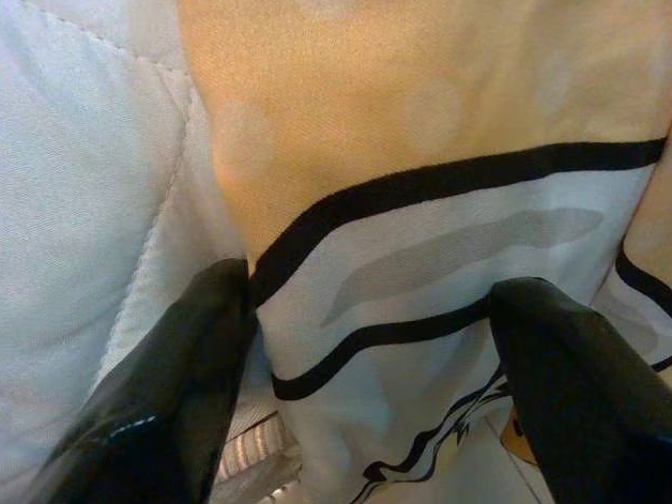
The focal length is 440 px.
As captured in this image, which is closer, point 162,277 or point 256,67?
point 256,67

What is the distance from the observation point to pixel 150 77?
7.8 centimetres

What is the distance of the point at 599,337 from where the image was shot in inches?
2.75

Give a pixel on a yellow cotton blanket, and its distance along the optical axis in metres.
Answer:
[423,101], 0.072 metres

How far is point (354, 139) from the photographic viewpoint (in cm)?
7.1

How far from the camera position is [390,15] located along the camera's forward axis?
0.218ft

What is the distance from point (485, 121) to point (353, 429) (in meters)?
0.076

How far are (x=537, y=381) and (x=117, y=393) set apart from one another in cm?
7.1

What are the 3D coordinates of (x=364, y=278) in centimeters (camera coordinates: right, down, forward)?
(0.6, 0.5, 8.5)

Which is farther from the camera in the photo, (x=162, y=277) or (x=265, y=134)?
(x=162, y=277)

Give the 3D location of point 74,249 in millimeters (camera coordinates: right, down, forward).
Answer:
(-49, 0, 81)

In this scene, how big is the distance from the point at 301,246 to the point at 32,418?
0.067 metres

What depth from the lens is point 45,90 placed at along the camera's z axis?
0.239 ft

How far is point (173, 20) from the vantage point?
7.6 cm

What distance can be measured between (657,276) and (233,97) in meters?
0.117

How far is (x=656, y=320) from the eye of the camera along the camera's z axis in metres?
0.124

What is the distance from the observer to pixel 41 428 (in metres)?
0.091
